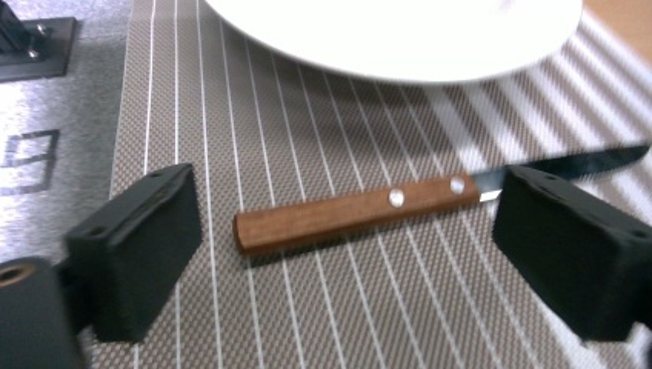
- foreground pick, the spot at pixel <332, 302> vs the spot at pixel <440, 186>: The spot at pixel <332, 302>.
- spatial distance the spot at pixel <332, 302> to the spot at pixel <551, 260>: 7 centimetres.
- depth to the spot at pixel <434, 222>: 14 centimetres.
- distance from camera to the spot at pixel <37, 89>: 104 centimetres.
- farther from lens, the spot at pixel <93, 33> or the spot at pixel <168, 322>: The spot at pixel <93, 33>.
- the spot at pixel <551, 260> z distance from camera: 7 centimetres.
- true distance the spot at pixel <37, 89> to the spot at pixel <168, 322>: 130 centimetres.
